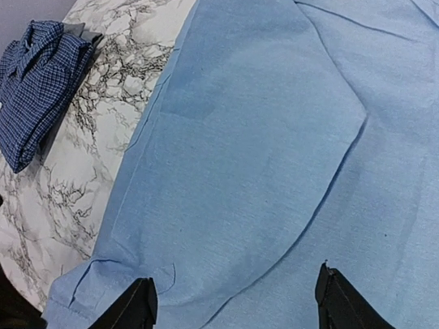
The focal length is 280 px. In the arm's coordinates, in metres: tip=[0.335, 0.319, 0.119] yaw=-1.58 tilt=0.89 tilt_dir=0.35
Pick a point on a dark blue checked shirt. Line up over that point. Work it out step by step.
Dark blue checked shirt: pixel (31, 89)
Going straight down, the gripper lands at: (289, 271)
Error right in the image ~ -0.352 m
Error up in the image ~ 0.235 m
Image right, in the arm's axes = (cos(yaw), sin(yaw)) = (cos(-1.58), sin(-1.58)) = (-0.009, -1.000)
Image up, in the arm's axes = (-sin(yaw), cos(yaw)) = (1.000, -0.009)
Move = error right * image right + error up * image up = -0.352 * (-0.009, -1.000) + 0.235 * (1.000, -0.009) = (0.238, 0.350) m
Goal = tip + move = (0.335, 0.319) + (0.238, 0.350) = (0.573, 0.669) m
Length of the move = sqrt(0.238**2 + 0.350**2) = 0.423 m
Already lined up (within 0.02 m)? 0.423 >= 0.02, so no
